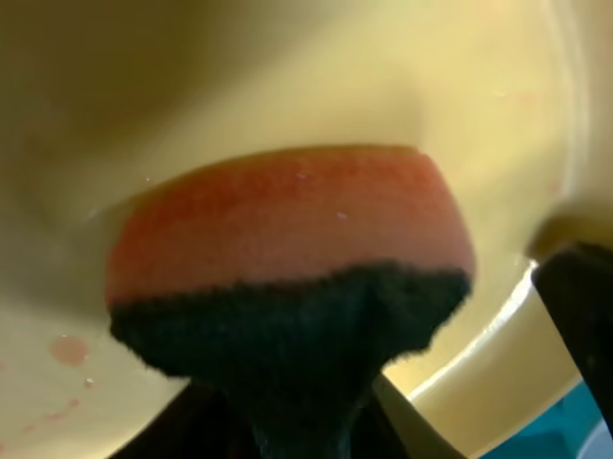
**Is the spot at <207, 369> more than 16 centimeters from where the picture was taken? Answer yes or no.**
no

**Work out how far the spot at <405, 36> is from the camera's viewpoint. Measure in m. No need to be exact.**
It's about 0.06 meters away.

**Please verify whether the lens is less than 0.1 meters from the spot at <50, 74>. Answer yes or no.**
yes

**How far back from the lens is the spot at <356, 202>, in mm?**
70 millimeters, roughly.

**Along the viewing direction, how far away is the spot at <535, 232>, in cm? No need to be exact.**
The spot at <535, 232> sits about 10 centimeters away.

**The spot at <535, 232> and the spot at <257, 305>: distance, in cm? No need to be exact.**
They're about 7 centimeters apart.

